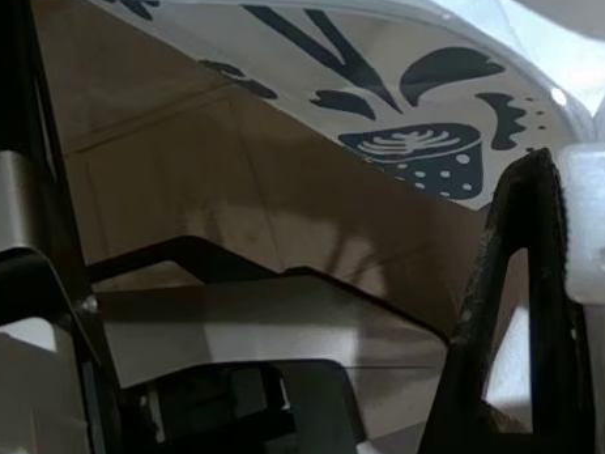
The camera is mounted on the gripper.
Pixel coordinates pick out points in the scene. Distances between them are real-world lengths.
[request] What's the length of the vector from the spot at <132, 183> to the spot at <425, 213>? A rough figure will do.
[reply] 40 centimeters
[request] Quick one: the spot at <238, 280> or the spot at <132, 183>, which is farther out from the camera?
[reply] the spot at <132, 183>
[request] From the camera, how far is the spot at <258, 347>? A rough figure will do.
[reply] 79 centimeters
